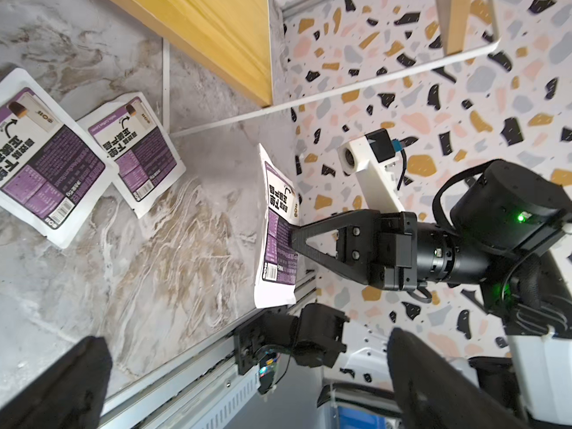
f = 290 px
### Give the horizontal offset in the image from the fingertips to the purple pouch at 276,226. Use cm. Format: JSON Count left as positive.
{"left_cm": -2.3}

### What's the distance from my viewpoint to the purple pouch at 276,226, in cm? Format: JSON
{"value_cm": 24.5}

